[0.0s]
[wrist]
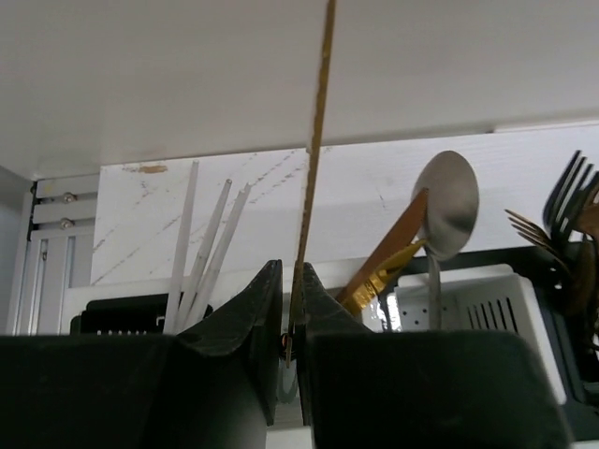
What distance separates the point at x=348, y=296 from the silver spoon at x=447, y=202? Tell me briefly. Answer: 7.4 cm
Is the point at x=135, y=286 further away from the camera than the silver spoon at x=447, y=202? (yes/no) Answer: yes
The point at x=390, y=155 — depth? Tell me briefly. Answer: Depth: 38.2 cm.
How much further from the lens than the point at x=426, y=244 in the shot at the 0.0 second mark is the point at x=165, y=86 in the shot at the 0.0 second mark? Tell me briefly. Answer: The point at x=165, y=86 in the shot at the 0.0 second mark is farther by 10.6 cm.
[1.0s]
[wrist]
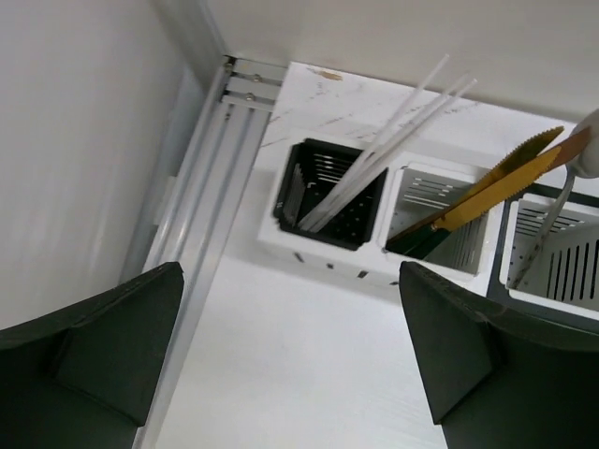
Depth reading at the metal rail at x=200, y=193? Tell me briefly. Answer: Looks like 48.2 cm.
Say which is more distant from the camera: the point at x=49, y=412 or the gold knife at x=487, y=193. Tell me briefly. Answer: That would be the gold knife at x=487, y=193.
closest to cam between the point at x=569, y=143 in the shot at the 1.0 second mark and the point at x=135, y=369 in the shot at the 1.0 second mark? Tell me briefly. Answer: The point at x=135, y=369 in the shot at the 1.0 second mark is closer.
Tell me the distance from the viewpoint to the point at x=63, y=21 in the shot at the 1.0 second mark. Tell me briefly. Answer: 32.8 cm.
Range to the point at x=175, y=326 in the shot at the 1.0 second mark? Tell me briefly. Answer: Maybe 43.7 cm.
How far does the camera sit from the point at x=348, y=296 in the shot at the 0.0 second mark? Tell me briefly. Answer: Depth: 20.2 cm.
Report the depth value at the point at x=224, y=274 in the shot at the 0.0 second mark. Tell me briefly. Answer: It's 22.0 cm away.
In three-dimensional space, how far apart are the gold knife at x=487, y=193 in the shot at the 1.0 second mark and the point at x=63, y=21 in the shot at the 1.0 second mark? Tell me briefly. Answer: Just about 39.7 cm.
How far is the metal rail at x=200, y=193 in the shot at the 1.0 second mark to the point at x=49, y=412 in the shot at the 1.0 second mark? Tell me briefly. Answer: About 42.5 cm, straight-line.
